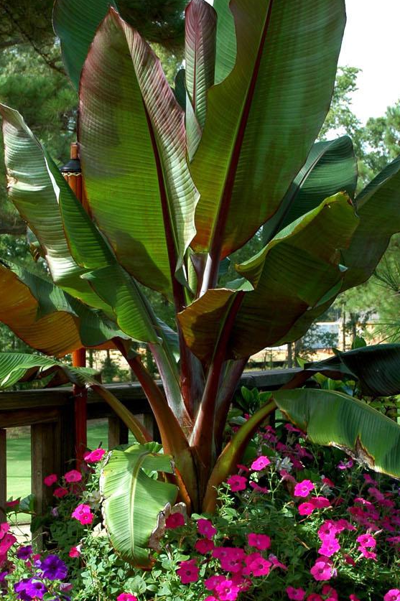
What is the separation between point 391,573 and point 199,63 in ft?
5.51

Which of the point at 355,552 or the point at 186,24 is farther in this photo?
the point at 186,24

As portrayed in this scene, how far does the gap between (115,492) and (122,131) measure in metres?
1.09

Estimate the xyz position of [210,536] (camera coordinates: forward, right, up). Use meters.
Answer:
(2.47, 0.03, -0.64)

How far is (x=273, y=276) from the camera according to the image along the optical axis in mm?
2722

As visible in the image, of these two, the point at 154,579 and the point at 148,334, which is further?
the point at 148,334

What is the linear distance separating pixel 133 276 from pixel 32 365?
442 mm

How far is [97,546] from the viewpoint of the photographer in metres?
2.65

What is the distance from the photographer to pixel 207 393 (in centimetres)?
295

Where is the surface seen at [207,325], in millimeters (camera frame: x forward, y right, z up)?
(2708, 23, -75)

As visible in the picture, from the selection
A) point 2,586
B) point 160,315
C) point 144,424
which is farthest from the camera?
point 160,315

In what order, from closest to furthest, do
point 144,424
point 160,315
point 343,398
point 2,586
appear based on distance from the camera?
point 2,586
point 343,398
point 144,424
point 160,315

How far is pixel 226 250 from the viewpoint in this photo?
10.1ft

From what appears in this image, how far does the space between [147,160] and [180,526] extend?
1.13 metres

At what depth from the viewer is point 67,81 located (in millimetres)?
13496

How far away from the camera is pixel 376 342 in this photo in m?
7.15

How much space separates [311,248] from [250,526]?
0.80 m

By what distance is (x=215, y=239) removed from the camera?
2.96 m

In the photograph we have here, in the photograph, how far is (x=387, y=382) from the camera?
3201 millimetres

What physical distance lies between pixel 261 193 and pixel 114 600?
1.30 meters

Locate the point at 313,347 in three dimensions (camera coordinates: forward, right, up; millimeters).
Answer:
(31138, 3826, -1613)

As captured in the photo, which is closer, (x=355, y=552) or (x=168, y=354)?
(x=355, y=552)

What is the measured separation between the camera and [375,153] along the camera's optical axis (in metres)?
27.6
